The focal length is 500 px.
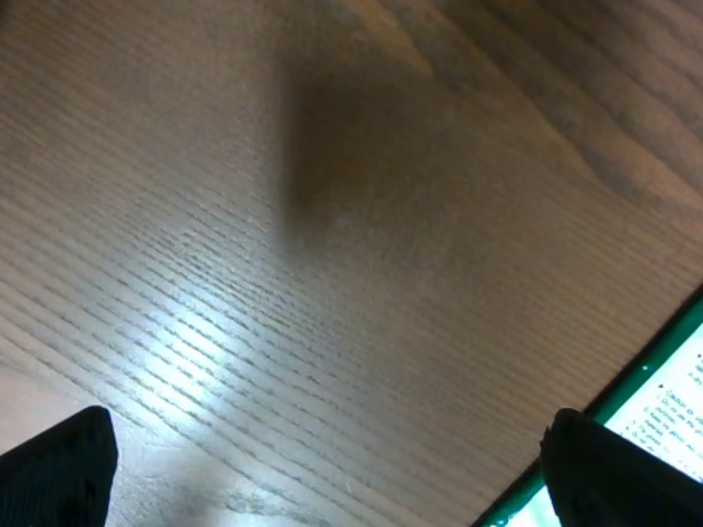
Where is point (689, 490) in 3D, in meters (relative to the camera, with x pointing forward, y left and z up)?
(0.065, -0.043, -0.029)

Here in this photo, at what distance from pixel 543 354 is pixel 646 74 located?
11.8 cm

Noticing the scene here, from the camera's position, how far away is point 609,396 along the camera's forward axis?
0.720ft

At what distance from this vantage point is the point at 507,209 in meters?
0.204

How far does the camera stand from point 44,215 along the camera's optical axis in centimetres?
19.1

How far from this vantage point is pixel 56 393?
20.3cm

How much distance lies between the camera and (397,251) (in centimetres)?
20.4

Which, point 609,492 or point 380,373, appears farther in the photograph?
point 380,373

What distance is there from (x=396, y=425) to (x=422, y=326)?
0.147ft

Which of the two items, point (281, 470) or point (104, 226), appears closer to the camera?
point (104, 226)

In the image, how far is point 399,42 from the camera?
190 mm

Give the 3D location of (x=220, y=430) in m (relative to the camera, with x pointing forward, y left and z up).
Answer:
(0.211, 0.056, -0.071)

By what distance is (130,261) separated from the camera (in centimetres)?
19.7

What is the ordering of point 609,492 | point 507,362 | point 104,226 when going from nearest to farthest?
point 609,492, point 104,226, point 507,362

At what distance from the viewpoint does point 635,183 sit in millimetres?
206

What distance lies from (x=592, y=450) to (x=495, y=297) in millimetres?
131

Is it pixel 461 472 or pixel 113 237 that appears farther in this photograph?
pixel 461 472

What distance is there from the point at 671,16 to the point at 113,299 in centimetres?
24.5

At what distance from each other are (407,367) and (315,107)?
111 mm

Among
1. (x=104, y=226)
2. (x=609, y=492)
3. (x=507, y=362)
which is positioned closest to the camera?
(x=609, y=492)

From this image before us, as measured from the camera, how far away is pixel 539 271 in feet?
0.686

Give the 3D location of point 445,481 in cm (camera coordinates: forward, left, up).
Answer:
(22.2, -4.1, -9.5)

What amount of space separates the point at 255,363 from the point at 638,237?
0.166 metres
